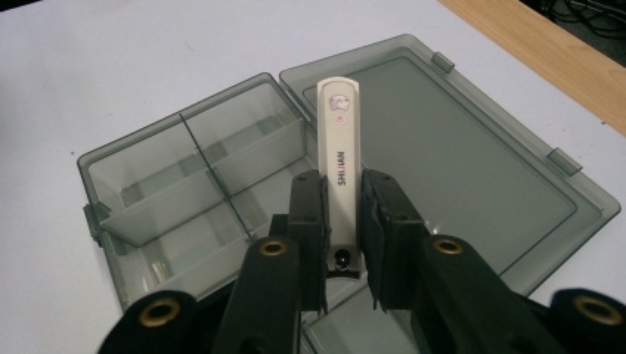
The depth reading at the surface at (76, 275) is 0.196 m.
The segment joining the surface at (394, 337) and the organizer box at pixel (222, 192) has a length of 0.134 m.
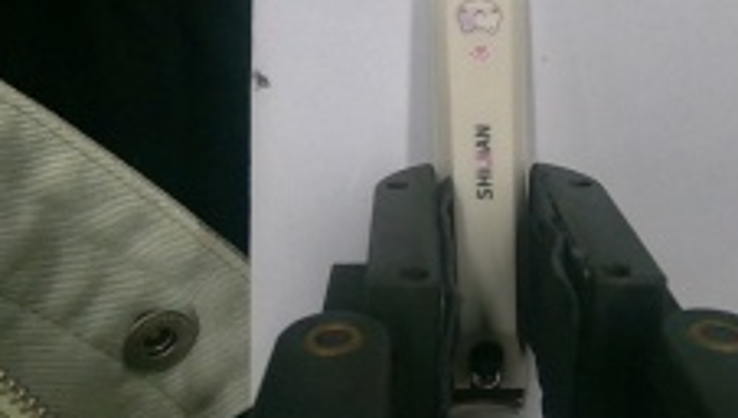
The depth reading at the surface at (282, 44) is 0.124 m.
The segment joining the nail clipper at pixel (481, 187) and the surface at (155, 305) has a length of 0.110 m.
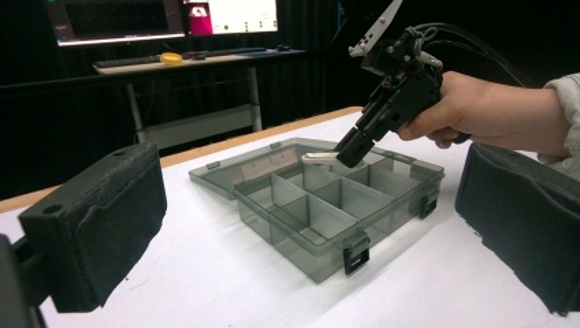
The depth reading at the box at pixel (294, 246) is 0.250 m.
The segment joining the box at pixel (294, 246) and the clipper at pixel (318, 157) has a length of 0.123 m.
